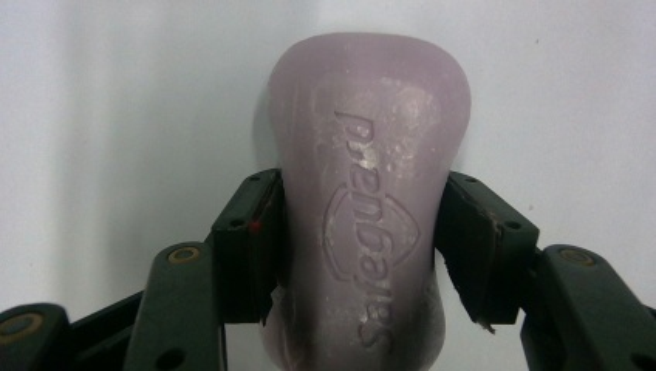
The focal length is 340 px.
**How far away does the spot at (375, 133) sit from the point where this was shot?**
The distance from the camera to the spot at (375, 133) is 0.067 m.

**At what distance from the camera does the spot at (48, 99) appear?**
Relative to the camera, the spot at (48, 99) sits at a depth of 0.103 m.

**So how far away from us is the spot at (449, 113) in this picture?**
The spot at (449, 113) is at a depth of 0.070 m.

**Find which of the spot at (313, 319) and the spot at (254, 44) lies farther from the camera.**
In this photo, of the spot at (313, 319) and the spot at (254, 44), the more distant one is the spot at (254, 44).

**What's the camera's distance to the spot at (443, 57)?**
The distance between the lens and the spot at (443, 57) is 0.072 m.

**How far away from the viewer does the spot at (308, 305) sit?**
In this image, the depth of the spot at (308, 305) is roughly 0.073 m.

